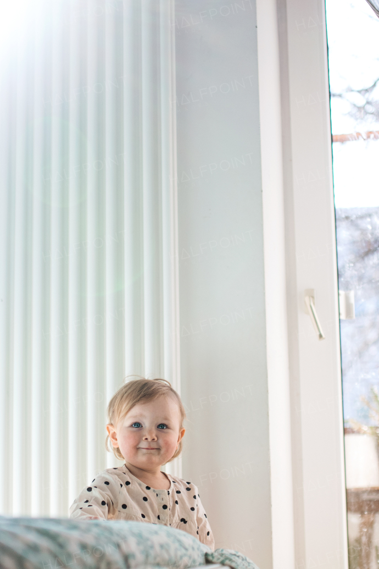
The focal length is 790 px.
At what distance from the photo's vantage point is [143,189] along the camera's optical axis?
6.44ft

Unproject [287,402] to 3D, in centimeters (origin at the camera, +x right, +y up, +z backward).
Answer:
(25, -30, -202)

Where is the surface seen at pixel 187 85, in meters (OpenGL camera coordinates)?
(-0.01, 0.49, -2.04)

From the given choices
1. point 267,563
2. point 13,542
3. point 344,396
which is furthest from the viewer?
point 344,396

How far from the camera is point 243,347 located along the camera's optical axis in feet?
6.01

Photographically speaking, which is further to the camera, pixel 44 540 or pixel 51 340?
pixel 51 340

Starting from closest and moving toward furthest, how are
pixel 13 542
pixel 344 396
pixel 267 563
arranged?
1. pixel 13 542
2. pixel 267 563
3. pixel 344 396

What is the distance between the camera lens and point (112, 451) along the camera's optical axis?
1.79 metres

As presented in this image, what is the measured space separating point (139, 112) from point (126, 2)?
30cm

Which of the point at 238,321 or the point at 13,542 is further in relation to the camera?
the point at 238,321

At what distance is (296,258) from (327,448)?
512 mm

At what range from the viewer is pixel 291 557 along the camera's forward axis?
1.92 metres

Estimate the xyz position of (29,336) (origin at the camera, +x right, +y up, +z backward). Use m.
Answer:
(-0.40, -0.13, -1.97)

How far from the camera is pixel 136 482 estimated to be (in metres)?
1.63

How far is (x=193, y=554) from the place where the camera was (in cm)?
103

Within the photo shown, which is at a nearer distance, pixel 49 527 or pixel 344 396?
pixel 49 527

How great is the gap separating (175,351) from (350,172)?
2.37ft

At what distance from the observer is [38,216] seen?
6.63 ft

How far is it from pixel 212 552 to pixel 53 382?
0.86 meters

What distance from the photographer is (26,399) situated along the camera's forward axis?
1926 millimetres

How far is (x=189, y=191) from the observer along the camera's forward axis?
198cm

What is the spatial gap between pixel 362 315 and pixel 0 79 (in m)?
1.16

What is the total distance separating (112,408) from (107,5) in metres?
1.05
